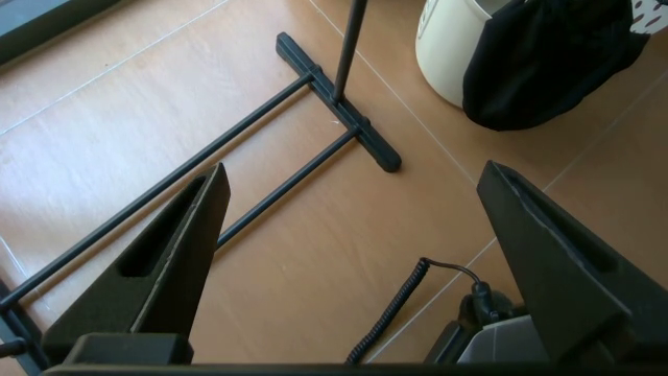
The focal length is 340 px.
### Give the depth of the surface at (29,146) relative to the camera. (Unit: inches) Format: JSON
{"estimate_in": 27.9}

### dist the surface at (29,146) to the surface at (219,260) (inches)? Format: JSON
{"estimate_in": 18.4}

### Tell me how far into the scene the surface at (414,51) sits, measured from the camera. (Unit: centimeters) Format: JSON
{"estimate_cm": 83.8}

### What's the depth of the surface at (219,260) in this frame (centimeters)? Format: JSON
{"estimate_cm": 68.7}

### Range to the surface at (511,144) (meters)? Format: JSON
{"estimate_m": 0.804}

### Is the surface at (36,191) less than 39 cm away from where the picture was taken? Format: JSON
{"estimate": false}

